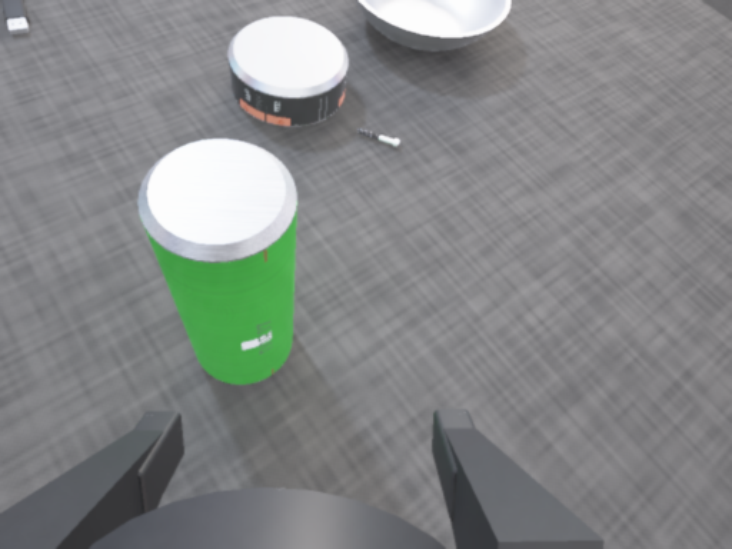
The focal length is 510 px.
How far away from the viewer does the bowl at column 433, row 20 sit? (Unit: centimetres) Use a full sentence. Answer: The z-distance from the camera to the bowl at column 433, row 20 is 45.8 cm.
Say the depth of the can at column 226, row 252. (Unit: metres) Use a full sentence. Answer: Looking through the camera, the can at column 226, row 252 is about 0.165 m away.
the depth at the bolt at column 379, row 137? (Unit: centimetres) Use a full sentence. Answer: The range from the camera to the bolt at column 379, row 137 is 37.6 cm.
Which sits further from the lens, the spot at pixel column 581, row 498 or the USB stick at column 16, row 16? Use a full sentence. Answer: Of the USB stick at column 16, row 16 and the spot at pixel column 581, row 498, the one farther from the camera is the USB stick at column 16, row 16.
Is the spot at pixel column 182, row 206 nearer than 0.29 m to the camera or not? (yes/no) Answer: Yes.
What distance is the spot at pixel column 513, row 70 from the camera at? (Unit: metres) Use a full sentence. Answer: Seen from the camera, the spot at pixel column 513, row 70 lies at a depth of 0.445 m.
